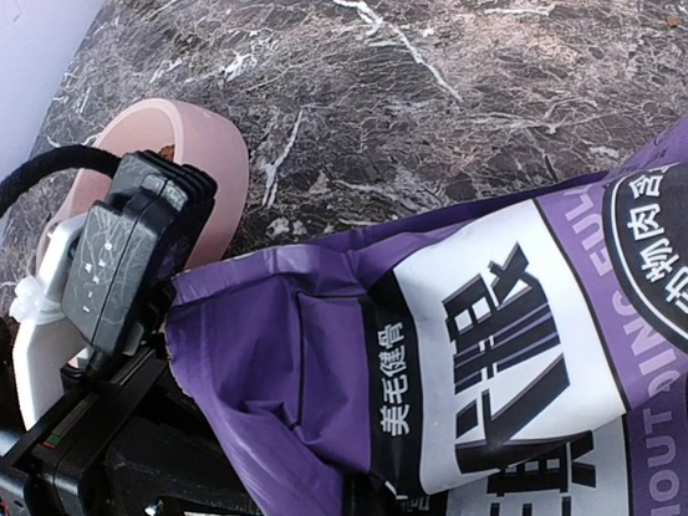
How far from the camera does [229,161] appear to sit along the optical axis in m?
0.270

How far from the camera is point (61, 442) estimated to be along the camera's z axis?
0.095 m

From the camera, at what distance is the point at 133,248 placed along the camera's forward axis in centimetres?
9.0

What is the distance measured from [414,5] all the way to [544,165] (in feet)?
0.497

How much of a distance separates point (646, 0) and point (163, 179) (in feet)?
0.960

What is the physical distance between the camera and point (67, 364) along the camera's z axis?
12.7 cm

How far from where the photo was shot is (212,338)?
101 mm

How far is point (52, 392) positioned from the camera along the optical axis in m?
0.110

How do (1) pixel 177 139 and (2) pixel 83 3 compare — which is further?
(2) pixel 83 3

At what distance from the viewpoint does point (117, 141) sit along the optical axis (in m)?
0.302

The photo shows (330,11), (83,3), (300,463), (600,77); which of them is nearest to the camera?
(300,463)

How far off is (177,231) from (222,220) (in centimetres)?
17.0

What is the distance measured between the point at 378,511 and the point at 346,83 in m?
0.254

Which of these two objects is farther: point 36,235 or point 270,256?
point 36,235

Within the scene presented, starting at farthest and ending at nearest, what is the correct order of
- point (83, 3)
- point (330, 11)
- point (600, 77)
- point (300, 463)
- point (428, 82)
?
point (83, 3), point (330, 11), point (428, 82), point (600, 77), point (300, 463)

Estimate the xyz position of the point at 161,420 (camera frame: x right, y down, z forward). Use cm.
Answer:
(-6.4, 5.6, 13.2)

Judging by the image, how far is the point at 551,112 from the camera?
0.669 feet

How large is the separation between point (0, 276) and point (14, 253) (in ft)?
0.164

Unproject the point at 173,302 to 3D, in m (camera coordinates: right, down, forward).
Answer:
(-0.048, 0.012, 0.113)

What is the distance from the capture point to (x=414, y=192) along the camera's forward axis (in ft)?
0.745

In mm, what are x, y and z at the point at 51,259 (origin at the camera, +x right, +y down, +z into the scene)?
(-76, 0, 93)

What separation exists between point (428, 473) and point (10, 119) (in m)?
0.682

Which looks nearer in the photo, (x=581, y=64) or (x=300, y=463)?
(x=300, y=463)
